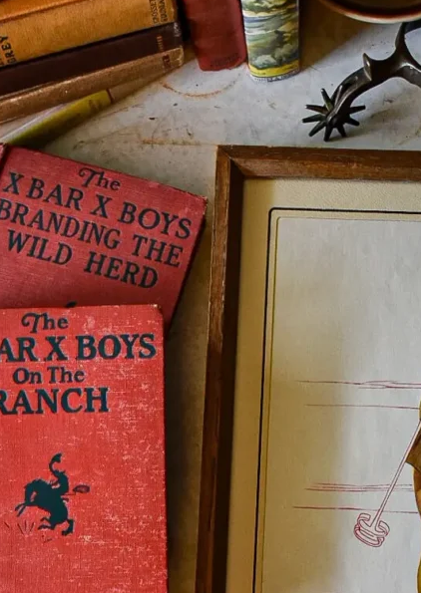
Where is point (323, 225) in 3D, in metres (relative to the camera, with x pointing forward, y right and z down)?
(0.73, 0.09, -0.06)

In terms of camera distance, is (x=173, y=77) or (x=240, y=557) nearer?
(x=240, y=557)

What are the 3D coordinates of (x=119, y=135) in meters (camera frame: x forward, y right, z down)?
(0.81, -0.08, -0.14)

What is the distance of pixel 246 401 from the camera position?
2.32ft

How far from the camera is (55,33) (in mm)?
747

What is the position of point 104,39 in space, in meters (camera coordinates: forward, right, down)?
(0.76, -0.09, -0.21)

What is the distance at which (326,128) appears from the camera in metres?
0.76

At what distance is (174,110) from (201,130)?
31 millimetres

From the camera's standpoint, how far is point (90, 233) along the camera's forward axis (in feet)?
2.44

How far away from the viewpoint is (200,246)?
763 millimetres

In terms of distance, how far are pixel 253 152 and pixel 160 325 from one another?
17 cm

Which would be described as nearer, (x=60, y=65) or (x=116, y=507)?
(x=116, y=507)

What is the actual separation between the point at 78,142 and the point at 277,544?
390mm

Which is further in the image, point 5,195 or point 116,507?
point 5,195

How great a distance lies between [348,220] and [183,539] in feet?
0.96

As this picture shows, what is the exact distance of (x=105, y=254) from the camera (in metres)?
0.74

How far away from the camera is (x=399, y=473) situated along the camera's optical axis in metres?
0.69

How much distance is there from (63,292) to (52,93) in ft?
0.58

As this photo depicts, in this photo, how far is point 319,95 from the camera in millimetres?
797

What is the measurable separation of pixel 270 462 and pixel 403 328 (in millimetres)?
151

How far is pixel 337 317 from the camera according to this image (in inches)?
28.3
